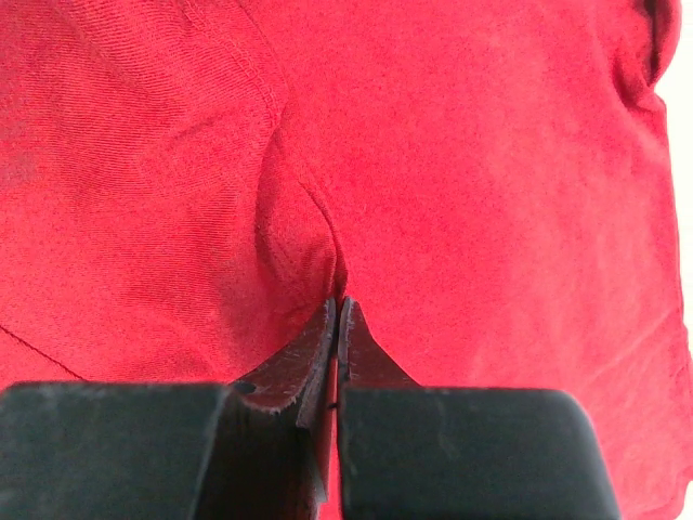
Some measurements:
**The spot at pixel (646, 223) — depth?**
0.238 m

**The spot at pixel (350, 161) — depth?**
0.160 m

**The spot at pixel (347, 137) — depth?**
0.156 m

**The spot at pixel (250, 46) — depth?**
0.133 m

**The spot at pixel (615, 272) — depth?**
0.241 m

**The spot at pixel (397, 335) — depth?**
0.198 m

